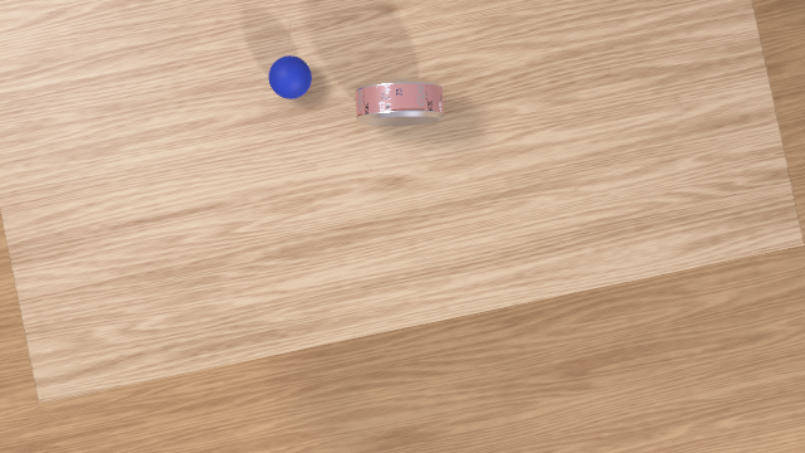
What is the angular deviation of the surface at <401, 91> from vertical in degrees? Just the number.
87
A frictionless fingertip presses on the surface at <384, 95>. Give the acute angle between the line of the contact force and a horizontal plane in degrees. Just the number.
71
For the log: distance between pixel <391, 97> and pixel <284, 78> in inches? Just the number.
5
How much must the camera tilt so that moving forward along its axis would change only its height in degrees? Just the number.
1
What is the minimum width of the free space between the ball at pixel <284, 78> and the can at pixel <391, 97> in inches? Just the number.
2
